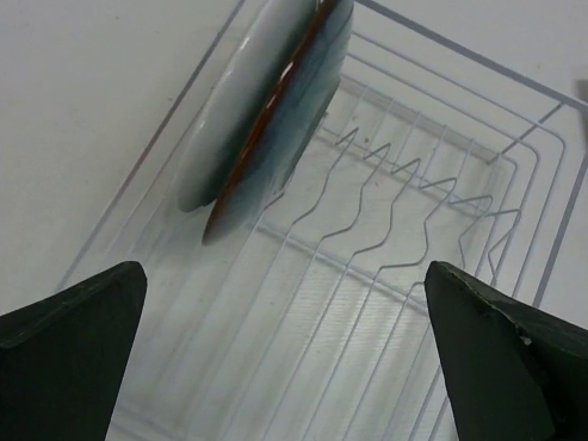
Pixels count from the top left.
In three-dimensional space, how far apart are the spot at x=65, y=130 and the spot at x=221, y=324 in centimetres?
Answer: 23.8
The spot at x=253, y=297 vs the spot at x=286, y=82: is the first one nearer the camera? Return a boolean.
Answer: false
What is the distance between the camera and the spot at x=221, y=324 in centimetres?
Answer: 41.4
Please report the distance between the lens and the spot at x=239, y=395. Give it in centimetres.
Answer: 40.1
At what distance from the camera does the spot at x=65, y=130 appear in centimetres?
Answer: 44.5
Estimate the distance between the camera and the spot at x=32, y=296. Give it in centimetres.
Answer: 40.8
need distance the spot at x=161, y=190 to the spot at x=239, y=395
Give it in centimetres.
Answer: 19.8
